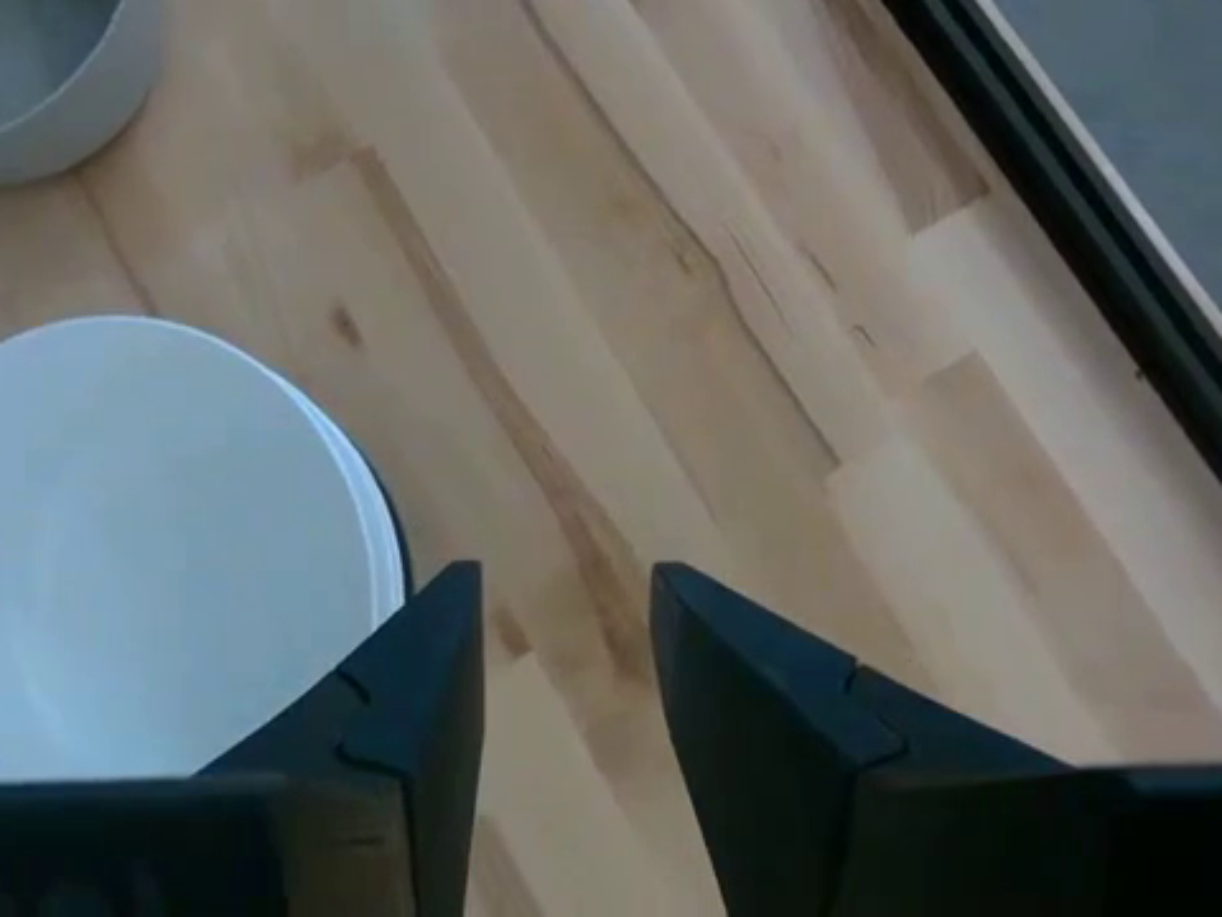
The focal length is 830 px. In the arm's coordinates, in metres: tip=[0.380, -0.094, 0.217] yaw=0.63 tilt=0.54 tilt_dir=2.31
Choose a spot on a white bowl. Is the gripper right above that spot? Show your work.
White bowl: at (95, 467)
Where the gripper would land: (571, 602)
Gap right in the image ~ -0.144 m
Gap up in the image ~ 0.038 m
Image right, in the arm's axes = (cos(yaw), sin(yaw)) = (cos(0.63), sin(0.63)) = (0.808, 0.589)
Image up, in the arm's axes = (-sin(yaw), cos(yaw)) = (-0.589, 0.808)
Move = gap right * image right + gap up * image up = -0.144 * (0.808, 0.589) + 0.038 * (-0.589, 0.808) = (-0.139, -0.054) m
Target = tip + move = (0.380, -0.094) + (-0.139, -0.054) = (0.241, -0.148) m
Distance to move = sqrt((-0.139)**2 + (-0.054)**2) = 0.149 m
Lined up (within 0.02 m)? 0.149 >= 0.02, so no
